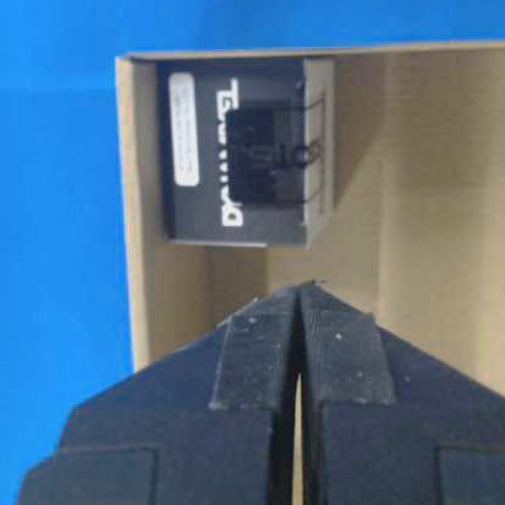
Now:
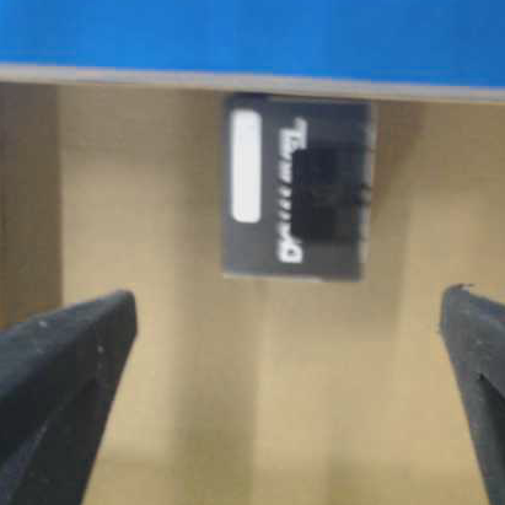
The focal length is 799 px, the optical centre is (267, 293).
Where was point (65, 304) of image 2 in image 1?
[272, 297]
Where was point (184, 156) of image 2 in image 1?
[397, 136]
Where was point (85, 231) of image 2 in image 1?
hidden
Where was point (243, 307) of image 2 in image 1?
[461, 295]
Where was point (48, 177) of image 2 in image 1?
hidden
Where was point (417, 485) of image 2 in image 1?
out of view
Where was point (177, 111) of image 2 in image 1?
[389, 89]
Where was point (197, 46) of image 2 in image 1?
[409, 19]
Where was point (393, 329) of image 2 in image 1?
out of view
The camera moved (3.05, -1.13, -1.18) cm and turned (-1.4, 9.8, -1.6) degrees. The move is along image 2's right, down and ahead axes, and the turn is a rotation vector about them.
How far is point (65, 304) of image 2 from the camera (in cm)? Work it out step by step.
Match in image 1: (272, 297)
Lens distortion: small
With the camera's turn undone = (272, 297) rotated by (1.4, -9.8, 1.6) degrees = (134, 276)
Disparity in x = 134 - 65 = 69 px
Pixels from centre = 134 - 267 = -133 px
Depth = (focal length * move right - pixels from centre * move ahead) / disparity = (799 * 3.05 - (-133) * (-1.18)) / 69 = (2436.95 - 156.94) / 69 = 2280.01 / 69 = 33.0 cm
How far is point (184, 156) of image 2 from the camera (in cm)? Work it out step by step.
Match in image 1: (397, 136)
Lens distortion: small
With the camera's turn undone = (397, 136) rotated by (1.4, -9.8, 1.6) degrees = (264, 120)
Disparity in x = 264 - 184 = 80 px
Pixels from centre = 264 - 267 = -3 px
Depth = (focal length * move right - pixels from centre * move ahead) / disparity = (799 * 3.05 - (-3) * (-1.18)) / 80 = (2436.95 - 3.54) / 80 = 2433.41 / 80 = 30.4 cm
